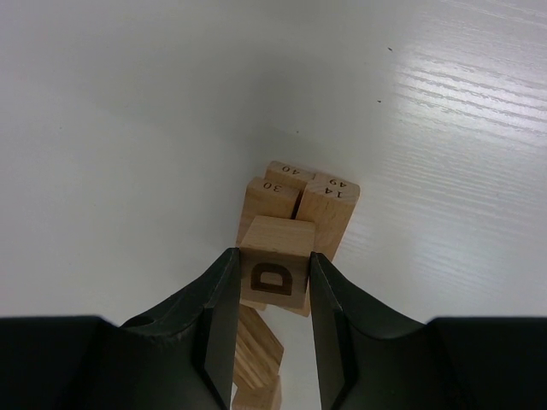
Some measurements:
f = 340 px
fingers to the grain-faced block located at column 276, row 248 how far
1.4 centimeters
